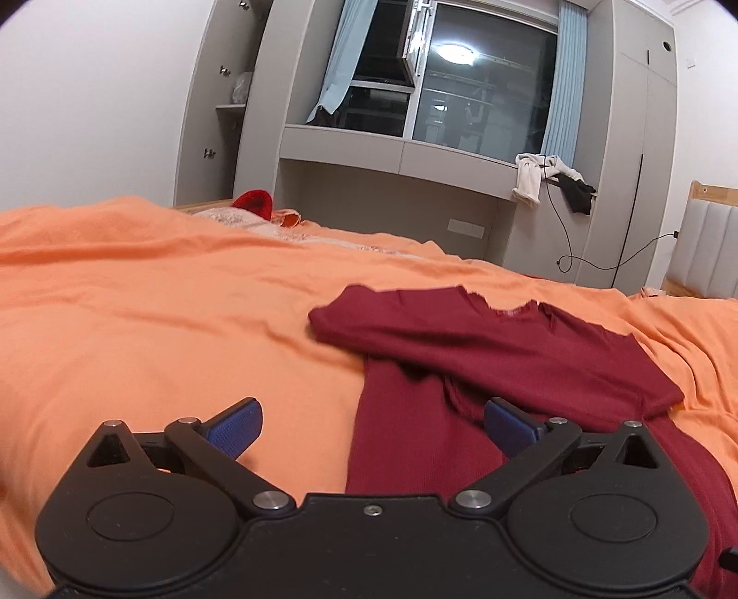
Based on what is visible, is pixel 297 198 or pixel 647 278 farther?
pixel 297 198

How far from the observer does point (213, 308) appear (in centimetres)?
30.3

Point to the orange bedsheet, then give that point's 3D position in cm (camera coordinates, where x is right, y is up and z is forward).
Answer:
[162, 331], at (-16.4, -0.7, 22.4)

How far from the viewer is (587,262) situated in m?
1.663

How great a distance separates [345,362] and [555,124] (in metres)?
2.336

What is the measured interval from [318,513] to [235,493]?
19 mm

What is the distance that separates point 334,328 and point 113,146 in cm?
160.1

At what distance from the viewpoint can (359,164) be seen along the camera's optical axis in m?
1.669

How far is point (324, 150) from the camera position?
5.444 ft

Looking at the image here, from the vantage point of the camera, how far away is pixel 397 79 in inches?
79.27

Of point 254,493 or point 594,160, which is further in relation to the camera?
point 594,160

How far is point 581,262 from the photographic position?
5.480 ft

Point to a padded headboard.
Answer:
(706, 249)

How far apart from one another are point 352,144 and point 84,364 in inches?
69.29

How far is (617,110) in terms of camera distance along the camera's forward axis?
133.9 cm

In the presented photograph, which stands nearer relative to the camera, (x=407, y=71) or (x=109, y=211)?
(x=109, y=211)

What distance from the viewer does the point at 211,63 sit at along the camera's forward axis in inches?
54.91

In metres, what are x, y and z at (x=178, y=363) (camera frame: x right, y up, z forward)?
(-0.126, -0.026, 0.190)

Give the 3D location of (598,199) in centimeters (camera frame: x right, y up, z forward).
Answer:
(120.1, 67.6, 154.4)
